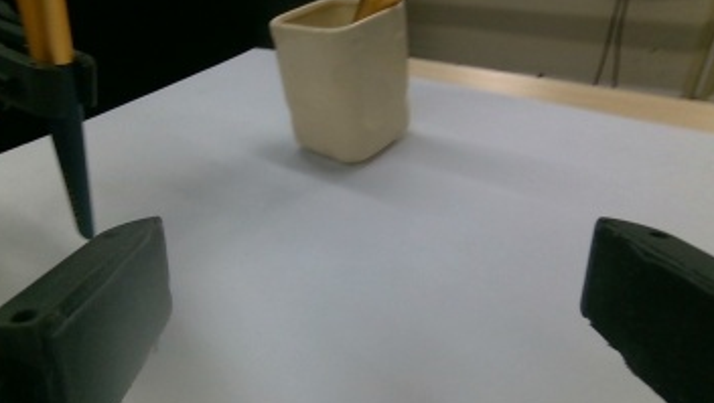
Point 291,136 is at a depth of 407 millimeters.
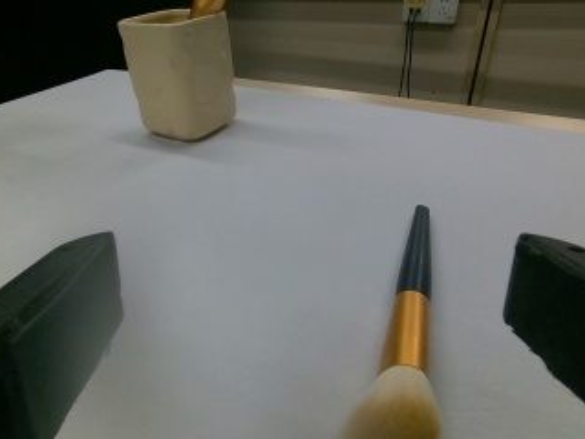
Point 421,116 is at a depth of 420 millimeters.
